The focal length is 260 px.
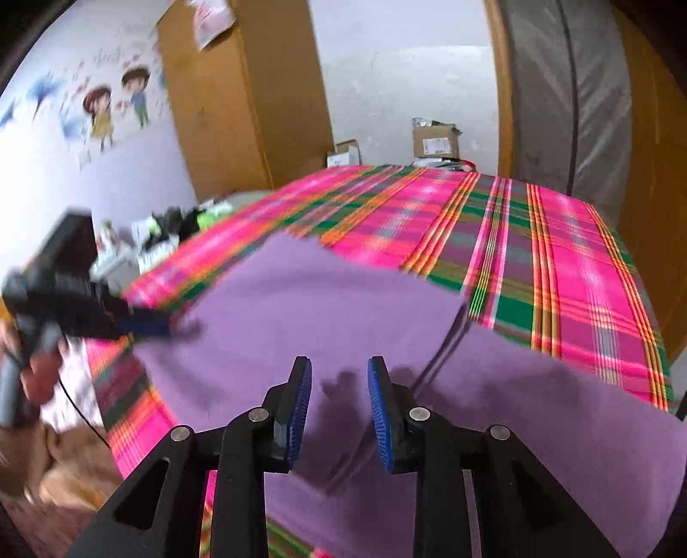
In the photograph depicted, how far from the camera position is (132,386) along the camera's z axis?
0.20 meters

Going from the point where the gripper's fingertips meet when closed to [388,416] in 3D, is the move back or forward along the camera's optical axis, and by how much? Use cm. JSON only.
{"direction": "back", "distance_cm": 5.1}

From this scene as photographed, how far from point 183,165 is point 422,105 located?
1.50 m

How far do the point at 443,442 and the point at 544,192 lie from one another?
0.59 meters

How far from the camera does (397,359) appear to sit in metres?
0.17

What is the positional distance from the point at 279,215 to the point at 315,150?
42.27 inches

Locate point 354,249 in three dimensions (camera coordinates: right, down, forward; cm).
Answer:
(1.6, -5.6, 32.2)

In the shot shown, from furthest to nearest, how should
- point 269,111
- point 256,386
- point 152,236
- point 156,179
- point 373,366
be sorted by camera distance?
point 156,179
point 269,111
point 152,236
point 256,386
point 373,366

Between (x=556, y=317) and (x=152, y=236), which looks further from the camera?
(x=152, y=236)

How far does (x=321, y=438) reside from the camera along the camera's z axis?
0.448 ft

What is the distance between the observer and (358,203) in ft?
1.45

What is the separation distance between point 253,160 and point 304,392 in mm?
1252

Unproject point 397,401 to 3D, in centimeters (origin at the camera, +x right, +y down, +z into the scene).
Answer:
(1.9, 3.7, 8.6)

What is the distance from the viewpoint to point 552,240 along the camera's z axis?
0.913ft

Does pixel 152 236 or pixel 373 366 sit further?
pixel 152 236

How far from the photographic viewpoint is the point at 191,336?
8.68 inches

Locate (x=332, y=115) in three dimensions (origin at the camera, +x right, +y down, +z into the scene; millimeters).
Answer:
(-55, -1055, 1297)

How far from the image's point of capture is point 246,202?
38.92 inches

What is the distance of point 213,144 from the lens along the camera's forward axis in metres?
1.13

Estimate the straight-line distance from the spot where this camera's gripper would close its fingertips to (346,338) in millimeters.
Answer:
58

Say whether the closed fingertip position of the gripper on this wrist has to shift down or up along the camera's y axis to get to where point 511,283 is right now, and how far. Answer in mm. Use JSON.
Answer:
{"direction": "up", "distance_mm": 49}

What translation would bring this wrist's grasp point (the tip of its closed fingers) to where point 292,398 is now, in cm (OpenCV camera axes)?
(-1.8, 0.0, -4.3)

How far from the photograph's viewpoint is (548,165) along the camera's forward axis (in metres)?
1.00

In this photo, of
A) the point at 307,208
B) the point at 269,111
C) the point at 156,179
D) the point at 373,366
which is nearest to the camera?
the point at 373,366

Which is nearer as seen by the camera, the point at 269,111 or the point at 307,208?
the point at 307,208

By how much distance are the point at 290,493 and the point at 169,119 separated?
1957 millimetres

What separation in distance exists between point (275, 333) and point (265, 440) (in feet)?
0.46
